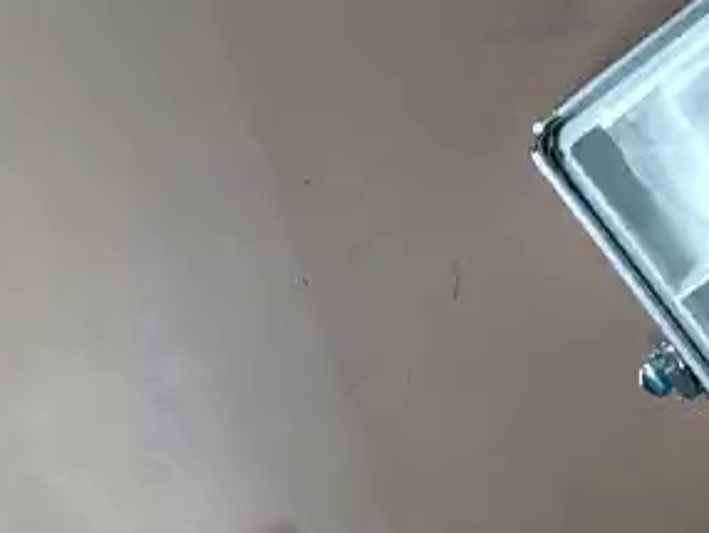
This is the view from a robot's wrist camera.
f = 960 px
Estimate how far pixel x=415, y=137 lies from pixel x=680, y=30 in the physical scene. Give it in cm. 18 cm
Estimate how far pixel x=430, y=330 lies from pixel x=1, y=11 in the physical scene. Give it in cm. 29 cm
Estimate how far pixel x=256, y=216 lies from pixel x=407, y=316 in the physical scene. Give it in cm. 10 cm
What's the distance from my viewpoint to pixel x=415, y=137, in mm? 521 mm
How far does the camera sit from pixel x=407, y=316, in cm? 54 cm
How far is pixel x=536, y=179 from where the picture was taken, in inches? 20 in
